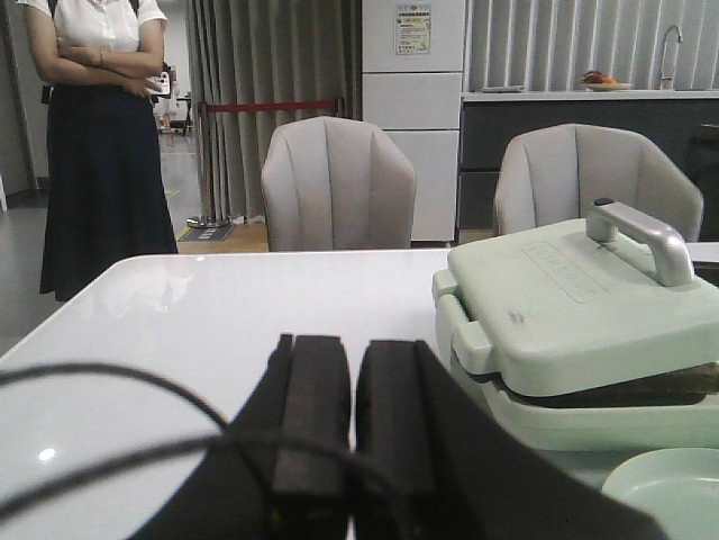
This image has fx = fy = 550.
[request] Checking: how far is the point at (6, 403) from my camera right now? I need it in m.
[reply] 0.5m.
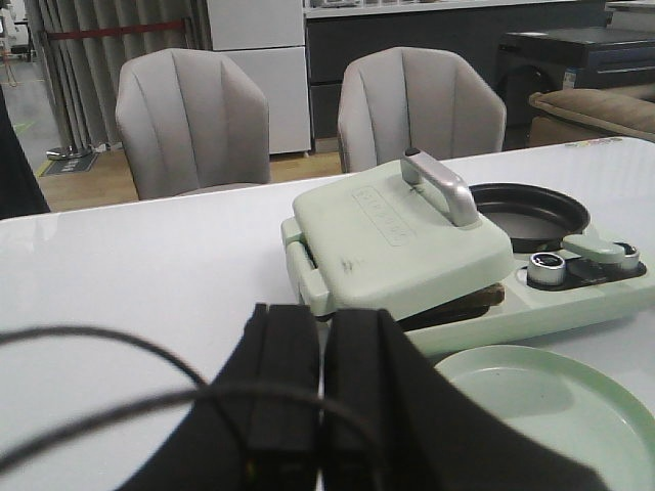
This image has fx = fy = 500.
[request] Checking: how far is the point at (578, 174) from my camera right now? I need it in m.
[reply] 0.9m.
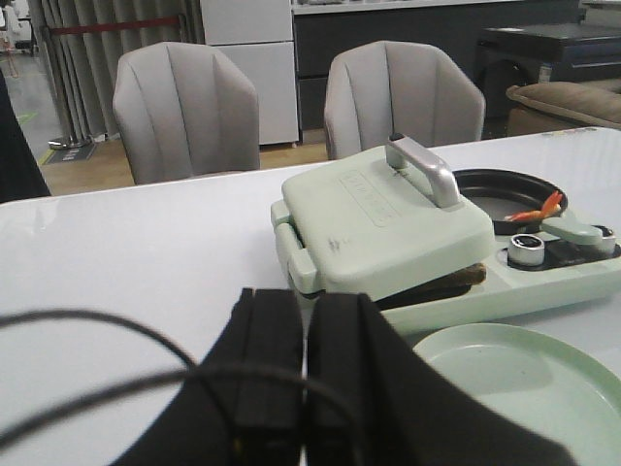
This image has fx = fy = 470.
[request] Checking: how far is the point at (16, 270) from my camera right now? I need it in m.
[reply] 0.6m.
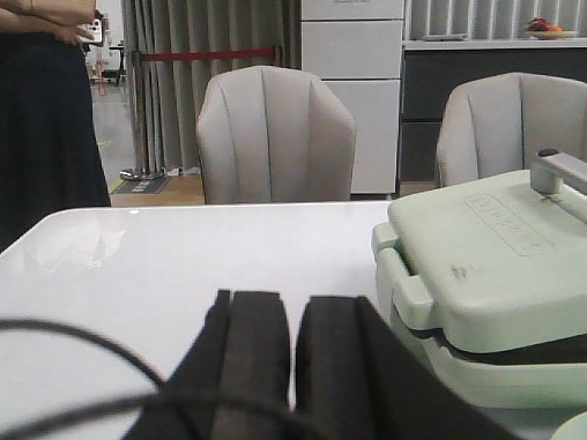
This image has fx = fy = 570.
[request] Checking: how far is the point at (564, 351) from my camera right now? I need it in m.
[reply] 0.4m.
